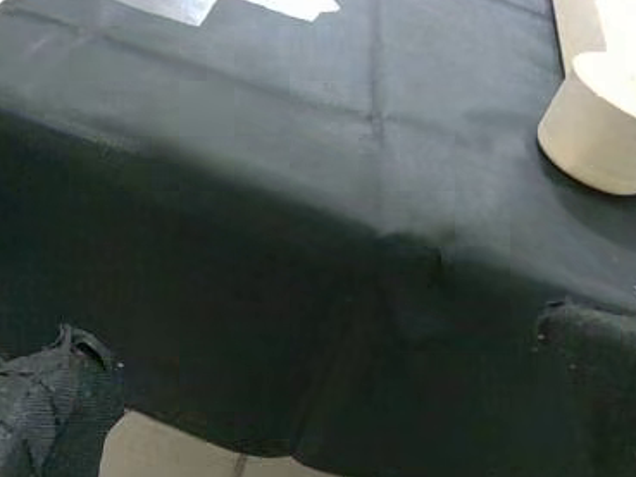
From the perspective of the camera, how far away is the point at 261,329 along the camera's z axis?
0.222m

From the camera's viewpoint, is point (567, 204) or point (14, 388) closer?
point (14, 388)

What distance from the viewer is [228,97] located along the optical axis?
0.246 meters

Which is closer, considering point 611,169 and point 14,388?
point 14,388

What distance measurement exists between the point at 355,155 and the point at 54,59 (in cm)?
10.4

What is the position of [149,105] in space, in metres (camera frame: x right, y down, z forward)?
(-0.054, -0.042, 0.227)

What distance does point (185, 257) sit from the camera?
8.40 inches

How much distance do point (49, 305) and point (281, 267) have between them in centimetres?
7.7

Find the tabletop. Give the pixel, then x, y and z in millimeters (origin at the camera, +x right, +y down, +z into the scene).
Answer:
[462,119], at (59, -48, 291)

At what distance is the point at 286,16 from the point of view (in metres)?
0.311

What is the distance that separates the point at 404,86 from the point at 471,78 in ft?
0.145

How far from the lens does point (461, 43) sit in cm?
35.1

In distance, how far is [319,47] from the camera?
29.8 centimetres

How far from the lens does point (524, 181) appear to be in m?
0.269

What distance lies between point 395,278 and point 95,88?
0.367ft

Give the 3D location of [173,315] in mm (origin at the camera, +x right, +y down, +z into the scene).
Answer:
(-46, 25, 222)

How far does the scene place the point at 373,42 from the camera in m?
0.319
